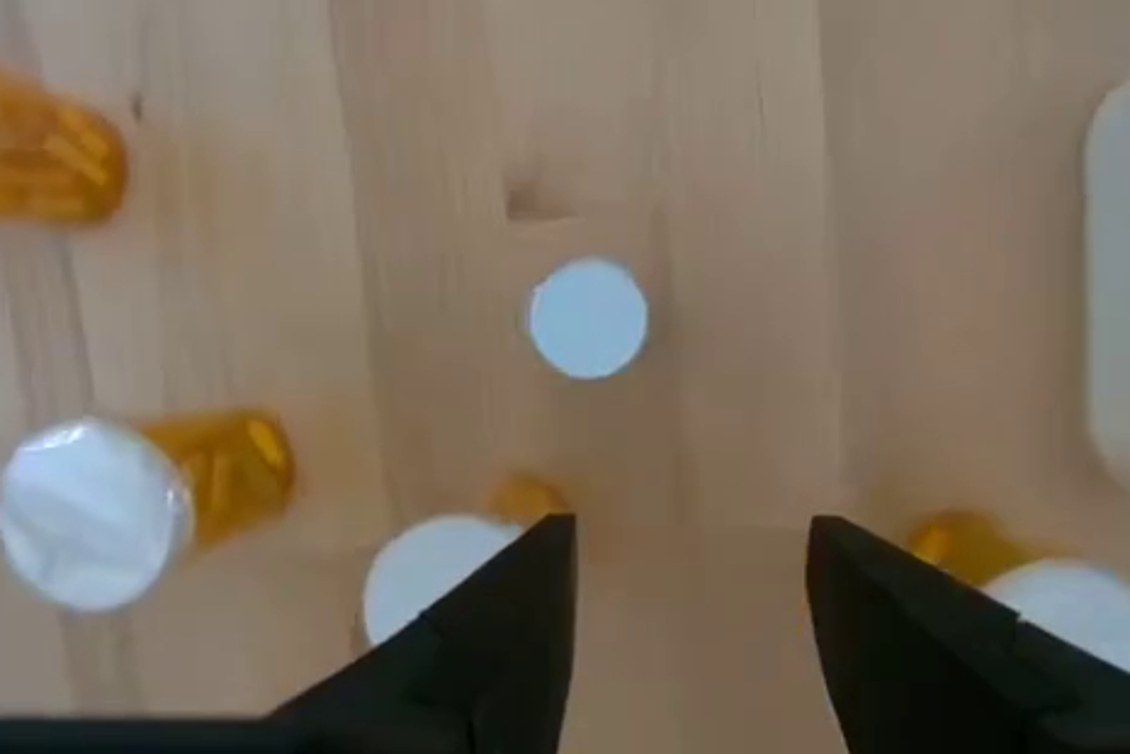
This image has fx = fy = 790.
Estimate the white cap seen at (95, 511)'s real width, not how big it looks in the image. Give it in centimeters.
Something like 4.3 cm.
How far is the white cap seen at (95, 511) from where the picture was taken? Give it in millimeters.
Close to 179 mm.
